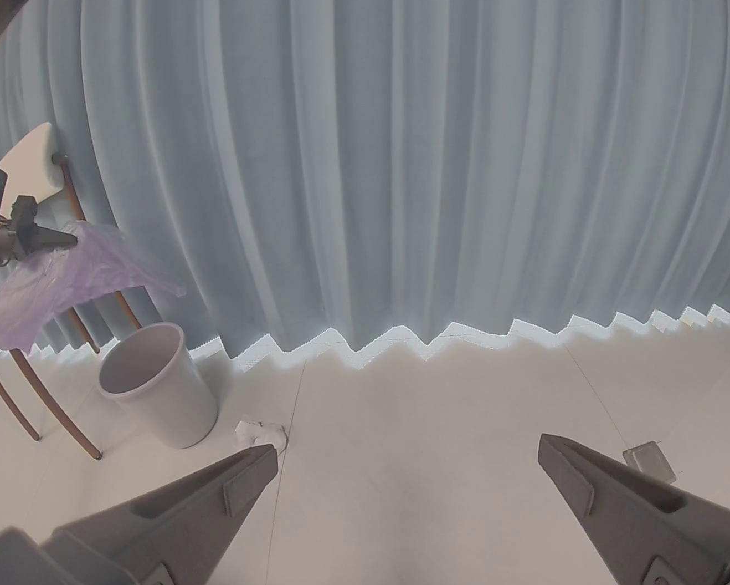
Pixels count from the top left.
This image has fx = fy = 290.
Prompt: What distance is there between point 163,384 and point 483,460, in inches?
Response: Roughly 25.6 inches

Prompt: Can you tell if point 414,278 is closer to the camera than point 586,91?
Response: No

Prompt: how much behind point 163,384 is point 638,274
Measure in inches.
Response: Roughly 4.4 inches

